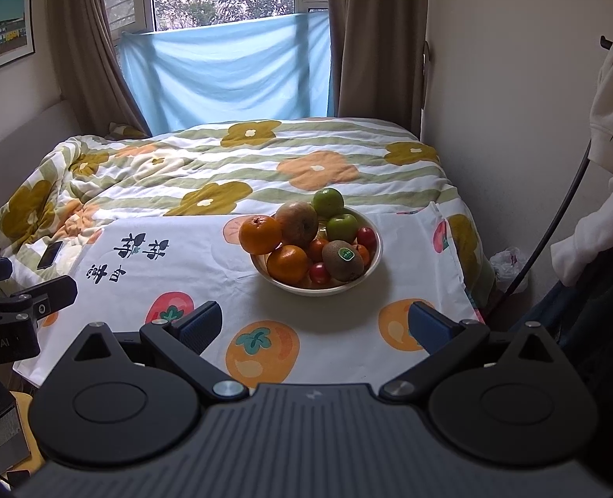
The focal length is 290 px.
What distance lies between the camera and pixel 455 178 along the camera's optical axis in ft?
3.851

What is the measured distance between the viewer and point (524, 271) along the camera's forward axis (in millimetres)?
554

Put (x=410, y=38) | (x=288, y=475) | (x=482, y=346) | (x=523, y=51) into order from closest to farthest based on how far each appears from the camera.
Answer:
(x=288, y=475) < (x=482, y=346) < (x=523, y=51) < (x=410, y=38)

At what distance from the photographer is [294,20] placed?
124.7 cm

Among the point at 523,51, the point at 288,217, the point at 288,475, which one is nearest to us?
the point at 288,475

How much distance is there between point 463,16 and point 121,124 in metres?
2.017

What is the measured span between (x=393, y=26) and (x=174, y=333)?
1.647 meters

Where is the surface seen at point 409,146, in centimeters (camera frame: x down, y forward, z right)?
(-43.0, 112.7, 43.6)

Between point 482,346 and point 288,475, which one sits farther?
point 482,346

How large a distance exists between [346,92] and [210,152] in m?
0.799

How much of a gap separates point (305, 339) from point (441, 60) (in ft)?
4.544

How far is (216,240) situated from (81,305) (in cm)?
28.5

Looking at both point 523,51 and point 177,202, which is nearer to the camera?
point 523,51

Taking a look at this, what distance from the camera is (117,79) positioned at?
4.156 ft

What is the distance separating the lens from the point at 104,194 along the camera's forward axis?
39.85 inches

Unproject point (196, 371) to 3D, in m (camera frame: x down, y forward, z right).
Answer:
(0.031, 0.064, -0.027)

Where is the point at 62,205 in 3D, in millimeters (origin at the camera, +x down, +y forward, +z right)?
(-161, 864, -995)

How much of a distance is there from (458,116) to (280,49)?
1.040 metres

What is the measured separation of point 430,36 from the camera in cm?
108.3

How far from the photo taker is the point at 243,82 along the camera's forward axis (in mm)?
1486

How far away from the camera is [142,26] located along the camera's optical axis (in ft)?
3.756

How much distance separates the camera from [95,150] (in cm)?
122.2

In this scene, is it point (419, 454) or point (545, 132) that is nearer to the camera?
point (419, 454)
